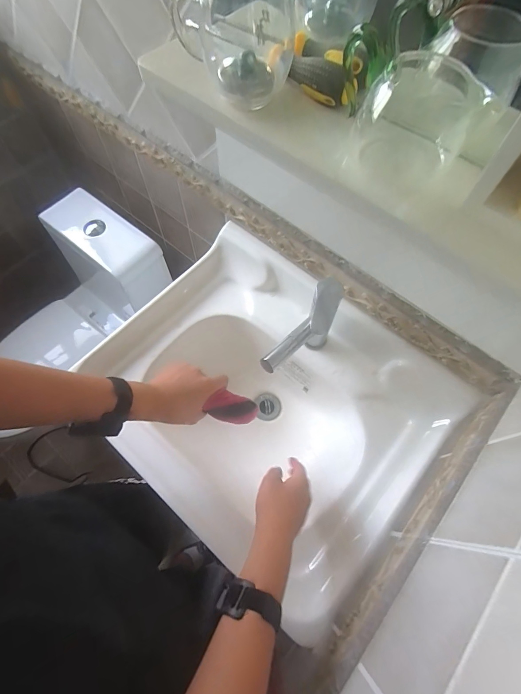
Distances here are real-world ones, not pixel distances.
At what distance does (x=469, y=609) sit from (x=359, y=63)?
517mm

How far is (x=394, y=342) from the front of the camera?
0.638m

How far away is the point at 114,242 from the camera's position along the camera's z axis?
939mm

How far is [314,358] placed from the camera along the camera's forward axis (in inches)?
27.45

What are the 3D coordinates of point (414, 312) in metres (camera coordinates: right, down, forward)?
(0.250, -0.056, 0.563)

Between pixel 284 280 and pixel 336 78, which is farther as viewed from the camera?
pixel 284 280

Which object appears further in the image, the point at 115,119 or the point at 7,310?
the point at 7,310

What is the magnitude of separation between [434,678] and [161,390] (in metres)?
0.424

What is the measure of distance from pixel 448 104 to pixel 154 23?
478 mm

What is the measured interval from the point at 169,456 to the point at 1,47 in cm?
114.3

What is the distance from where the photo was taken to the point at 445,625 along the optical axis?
0.292 metres

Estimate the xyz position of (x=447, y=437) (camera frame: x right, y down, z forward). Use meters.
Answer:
(0.316, 0.154, 0.588)

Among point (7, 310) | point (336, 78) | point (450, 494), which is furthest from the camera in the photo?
point (7, 310)

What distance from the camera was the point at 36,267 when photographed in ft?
4.592

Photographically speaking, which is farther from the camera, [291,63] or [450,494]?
[450,494]

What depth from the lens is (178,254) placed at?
1.146 metres

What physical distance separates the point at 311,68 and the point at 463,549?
51.2cm

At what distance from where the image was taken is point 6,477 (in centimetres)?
50.0

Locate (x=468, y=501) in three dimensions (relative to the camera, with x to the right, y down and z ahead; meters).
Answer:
(0.238, 0.177, 0.397)

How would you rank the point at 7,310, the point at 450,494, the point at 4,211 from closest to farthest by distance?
1. the point at 450,494
2. the point at 4,211
3. the point at 7,310

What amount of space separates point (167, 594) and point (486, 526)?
1.300 ft

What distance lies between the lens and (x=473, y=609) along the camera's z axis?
27.4 centimetres

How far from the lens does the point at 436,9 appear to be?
0.265m
